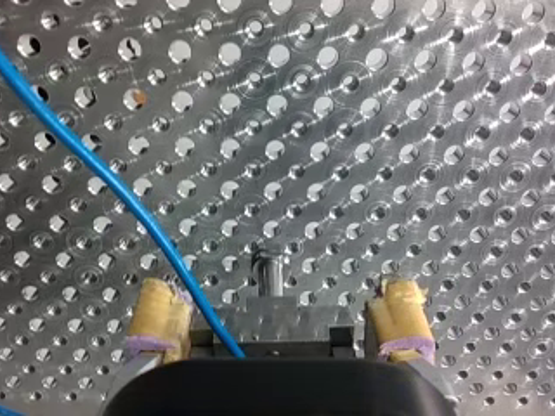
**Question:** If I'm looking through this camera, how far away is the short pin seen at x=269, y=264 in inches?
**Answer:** approx. 9.7 in

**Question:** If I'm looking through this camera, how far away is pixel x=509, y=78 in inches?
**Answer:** approx. 8.7 in

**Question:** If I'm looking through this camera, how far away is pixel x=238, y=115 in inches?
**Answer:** approx. 8.8 in

